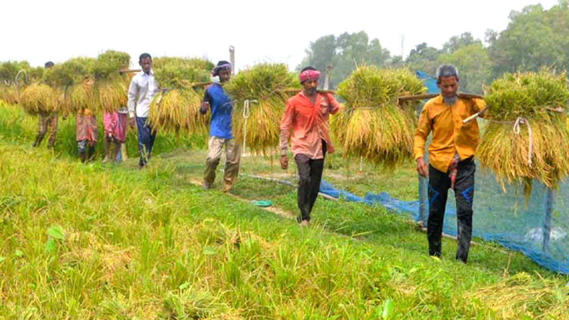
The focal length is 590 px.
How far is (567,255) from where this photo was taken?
15.5ft

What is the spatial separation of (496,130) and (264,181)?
14.7ft

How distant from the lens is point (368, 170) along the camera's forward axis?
934cm

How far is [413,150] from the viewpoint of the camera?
5.56 meters

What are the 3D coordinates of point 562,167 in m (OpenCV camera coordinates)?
(2.09, 0.06, 4.43)

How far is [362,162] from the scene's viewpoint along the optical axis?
251 inches

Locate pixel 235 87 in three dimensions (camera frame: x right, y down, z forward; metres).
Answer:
(-0.58, -0.86, 7.03)

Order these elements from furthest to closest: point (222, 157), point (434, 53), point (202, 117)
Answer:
point (434, 53), point (222, 157), point (202, 117)

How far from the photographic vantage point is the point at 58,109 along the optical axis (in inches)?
412

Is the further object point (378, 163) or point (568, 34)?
point (568, 34)

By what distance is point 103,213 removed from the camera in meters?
4.49

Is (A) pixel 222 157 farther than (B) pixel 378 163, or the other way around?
(A) pixel 222 157

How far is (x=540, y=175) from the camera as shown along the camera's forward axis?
14.6 feet

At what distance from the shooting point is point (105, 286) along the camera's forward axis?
3.21 metres

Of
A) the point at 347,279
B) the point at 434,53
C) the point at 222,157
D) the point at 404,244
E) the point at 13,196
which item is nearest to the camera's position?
the point at 347,279

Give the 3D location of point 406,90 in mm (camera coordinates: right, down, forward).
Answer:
(1199, -681, 5812)

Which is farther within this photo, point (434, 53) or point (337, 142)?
point (434, 53)

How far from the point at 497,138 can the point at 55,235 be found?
3.30 metres

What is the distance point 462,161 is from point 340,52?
56.4m

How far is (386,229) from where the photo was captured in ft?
20.1

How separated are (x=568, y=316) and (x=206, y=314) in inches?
71.2

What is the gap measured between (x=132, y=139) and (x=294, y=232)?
334 inches

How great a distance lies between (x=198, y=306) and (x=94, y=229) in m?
1.52
